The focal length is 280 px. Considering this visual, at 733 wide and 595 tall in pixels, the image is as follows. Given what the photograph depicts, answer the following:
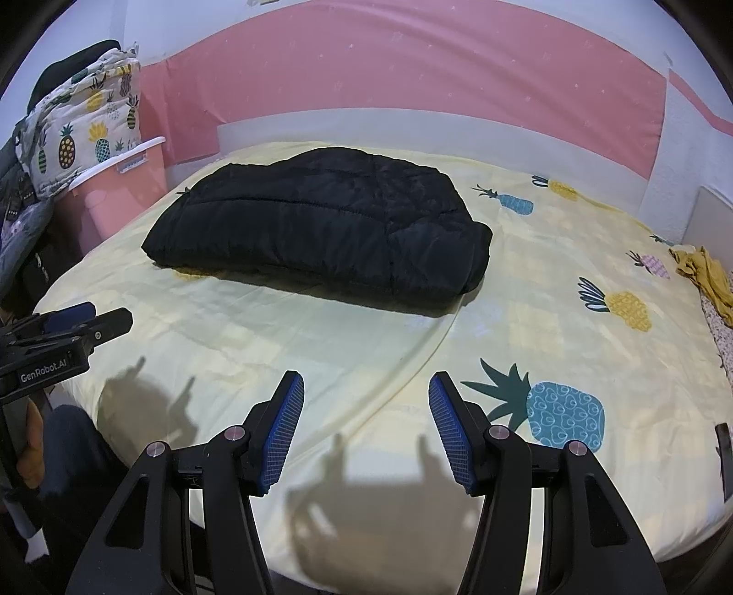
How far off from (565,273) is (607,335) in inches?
5.29

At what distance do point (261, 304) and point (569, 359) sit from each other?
348mm

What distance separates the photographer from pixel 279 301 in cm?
30.7

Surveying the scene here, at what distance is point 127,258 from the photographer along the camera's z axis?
378 mm

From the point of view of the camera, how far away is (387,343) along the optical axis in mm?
268

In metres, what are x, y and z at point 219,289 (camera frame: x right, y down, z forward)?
(-0.182, -0.023, 0.319)

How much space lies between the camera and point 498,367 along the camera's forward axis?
243 mm

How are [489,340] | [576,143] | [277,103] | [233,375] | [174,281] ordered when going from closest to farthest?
[233,375] → [489,340] → [174,281] → [576,143] → [277,103]

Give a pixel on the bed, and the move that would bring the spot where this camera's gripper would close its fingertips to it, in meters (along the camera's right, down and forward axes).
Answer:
(321, 330), offset (-0.045, -0.015, 0.150)

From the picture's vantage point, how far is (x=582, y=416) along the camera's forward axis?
0.633ft

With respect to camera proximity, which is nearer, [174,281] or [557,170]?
[174,281]

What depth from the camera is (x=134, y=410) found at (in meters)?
0.190

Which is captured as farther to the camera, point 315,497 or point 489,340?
point 489,340

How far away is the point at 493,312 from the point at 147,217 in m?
0.746

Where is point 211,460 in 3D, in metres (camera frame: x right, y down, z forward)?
(-0.042, 0.042, 0.061)

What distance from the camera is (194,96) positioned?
0.797 metres

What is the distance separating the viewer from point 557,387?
220 mm

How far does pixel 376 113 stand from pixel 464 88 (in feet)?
1.024
